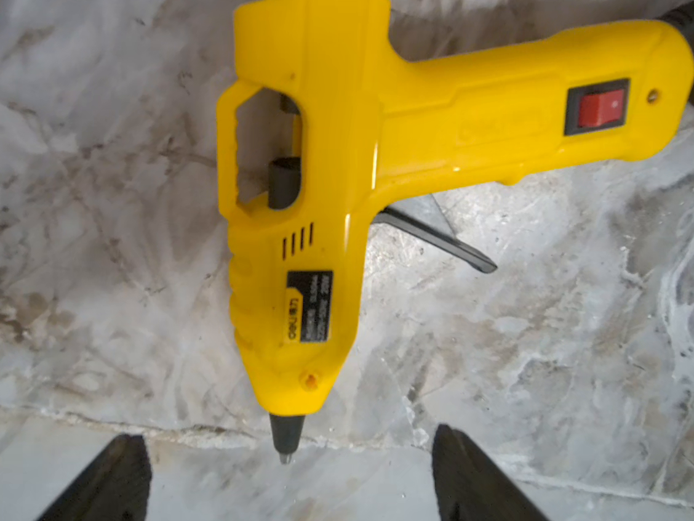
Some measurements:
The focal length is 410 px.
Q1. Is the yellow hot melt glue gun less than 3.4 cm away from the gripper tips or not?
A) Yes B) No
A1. B) No

